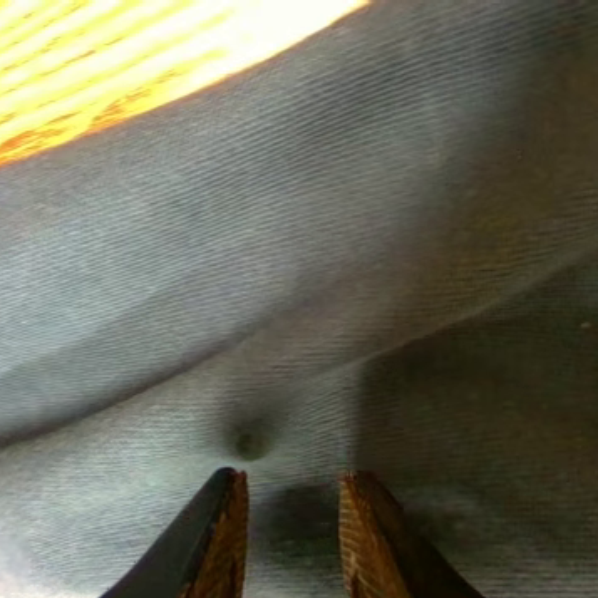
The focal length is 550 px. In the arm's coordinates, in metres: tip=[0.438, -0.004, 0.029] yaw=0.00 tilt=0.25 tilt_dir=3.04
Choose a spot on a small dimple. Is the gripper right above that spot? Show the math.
Small dimple: at (250, 441)
Going straight down, the gripper lands at: (305, 456)
Gap right in the picture ≈ -0.011 m
Gap up in the picture ≈ 0.000 m
Picture right, in the arm's axes = (cos(yaw), sin(yaw)) = (cos(0.00), sin(0.00)) = (1.000, 0.000)
Picture up, in the arm's axes = (-sin(yaw), cos(yaw)) = (0.000, 1.000)
Move = gap right × picture right + gap up × picture up = -0.011 × (1.000, 0.000) + 0.000 × (0.000, 1.000) = (-0.011, 0.000) m
Goal = tip + move = (0.438, -0.004) + (-0.011, 0.000) = (0.427, -0.004) m
Length of the move = √((-0.011)² + 0.000²) = 0.011 m
Lined up (within 0.02 m)? 0.011 < 0.02, so yes
